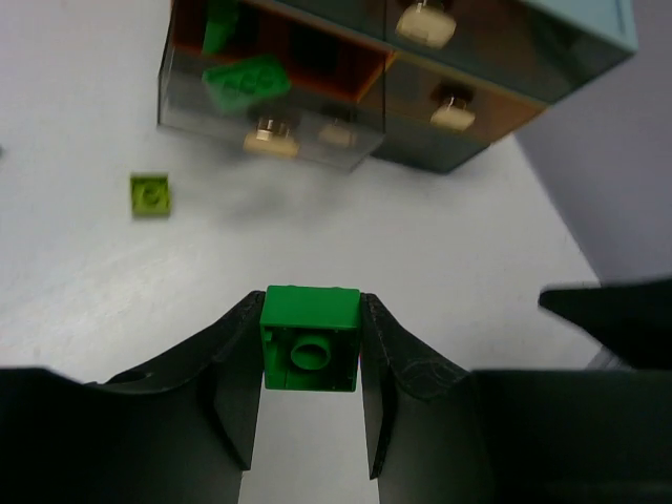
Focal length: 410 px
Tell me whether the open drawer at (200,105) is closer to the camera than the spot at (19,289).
Yes

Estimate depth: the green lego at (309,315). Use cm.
13.0 cm

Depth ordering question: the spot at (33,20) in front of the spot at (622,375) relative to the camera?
No

